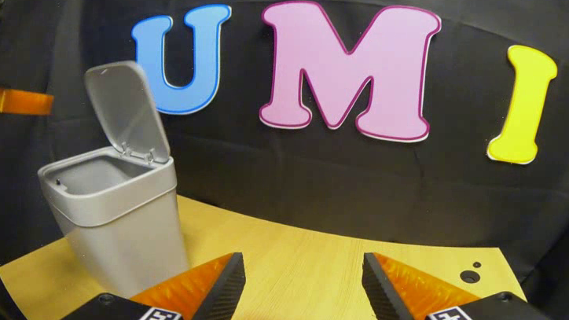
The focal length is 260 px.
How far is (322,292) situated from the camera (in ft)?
1.383

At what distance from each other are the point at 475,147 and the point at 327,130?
0.318 metres

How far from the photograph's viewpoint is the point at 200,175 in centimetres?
68.6

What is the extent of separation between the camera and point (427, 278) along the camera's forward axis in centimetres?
10.0

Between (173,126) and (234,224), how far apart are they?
34.6 centimetres

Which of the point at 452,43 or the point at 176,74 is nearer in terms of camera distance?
the point at 452,43

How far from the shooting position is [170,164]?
1.164 feet

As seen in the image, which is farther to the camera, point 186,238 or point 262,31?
point 186,238

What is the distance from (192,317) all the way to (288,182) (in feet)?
1.691

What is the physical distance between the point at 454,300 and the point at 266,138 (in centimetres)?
51.3

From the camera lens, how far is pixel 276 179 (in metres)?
0.598

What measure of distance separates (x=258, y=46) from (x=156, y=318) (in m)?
0.525

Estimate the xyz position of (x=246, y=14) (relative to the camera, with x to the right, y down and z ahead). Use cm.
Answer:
(-8.5, -35.0, 44.8)

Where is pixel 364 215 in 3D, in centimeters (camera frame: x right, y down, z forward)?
(18.7, 14.9, 55.9)

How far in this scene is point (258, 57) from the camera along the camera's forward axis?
1.581 ft

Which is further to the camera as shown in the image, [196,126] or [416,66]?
[196,126]

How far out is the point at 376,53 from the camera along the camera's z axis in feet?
1.312

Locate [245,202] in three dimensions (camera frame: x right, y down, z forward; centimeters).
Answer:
(-10.6, 13.1, 66.9)

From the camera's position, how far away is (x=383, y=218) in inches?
21.45

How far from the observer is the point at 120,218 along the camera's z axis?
10.97 inches

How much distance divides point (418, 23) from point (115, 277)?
2.312ft
